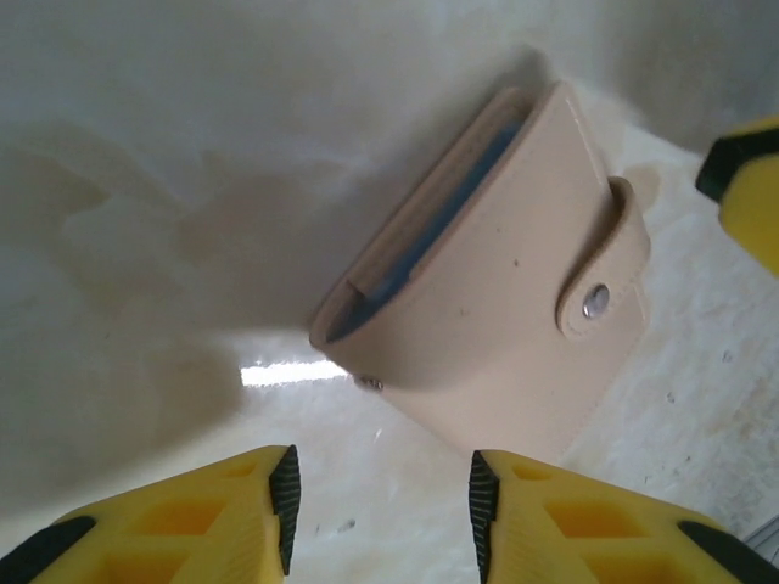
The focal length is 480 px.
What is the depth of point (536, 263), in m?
0.111
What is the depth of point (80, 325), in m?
0.079
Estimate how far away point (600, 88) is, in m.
0.126
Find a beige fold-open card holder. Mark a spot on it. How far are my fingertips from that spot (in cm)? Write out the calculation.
Where the fingertips would meet: at (385, 470), depth ≈ 9.4 cm
Beige fold-open card holder: at (499, 343), depth ≈ 11.6 cm
Ahead = object depth - fingertip depth = 11.6 - 9.4 = 2.2 cm
Right of the fingertips ≈ 2.8 cm
Down from the fingertips ≈ -2.3 cm
Total distance = √(ahead² + right² + down²) = √(2.2² + 2.8² + (-2.3)²) = 4.2 cm
